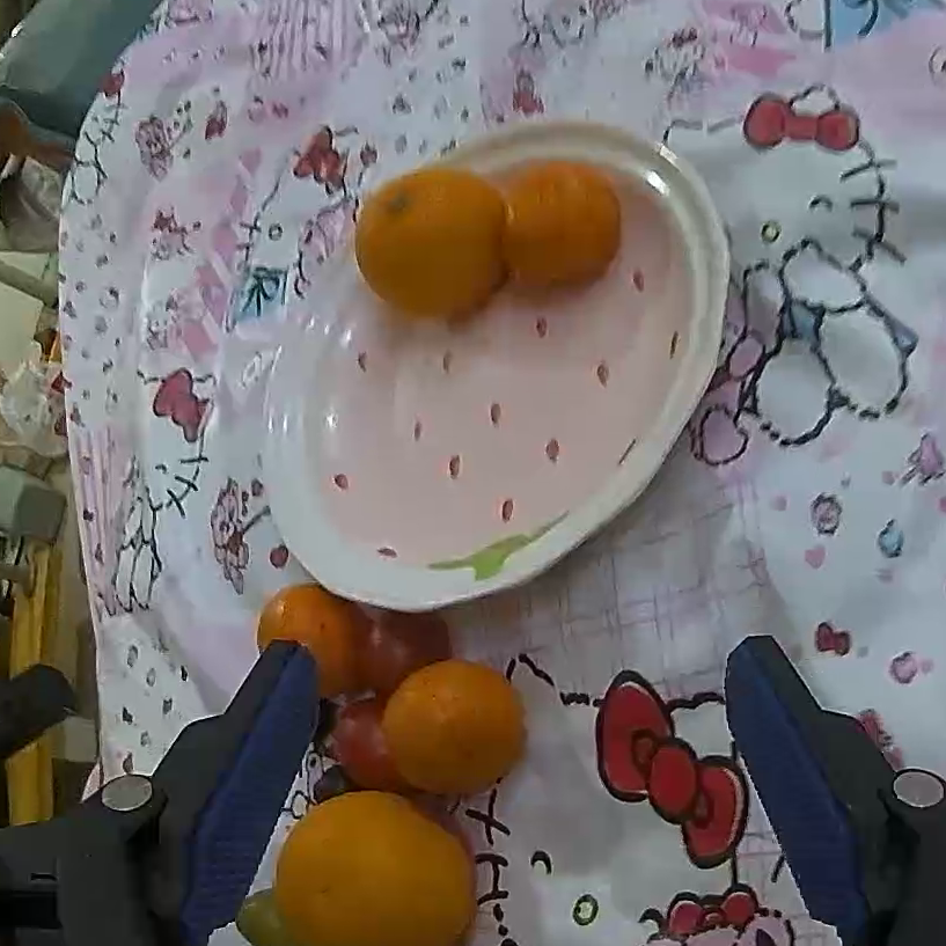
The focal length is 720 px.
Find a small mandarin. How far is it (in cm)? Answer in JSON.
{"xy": [563, 221], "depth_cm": 23.7}
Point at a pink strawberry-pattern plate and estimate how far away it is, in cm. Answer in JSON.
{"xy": [435, 459], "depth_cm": 26.8}
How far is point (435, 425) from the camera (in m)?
0.275
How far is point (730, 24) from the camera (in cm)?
24.3
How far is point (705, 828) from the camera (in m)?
0.167
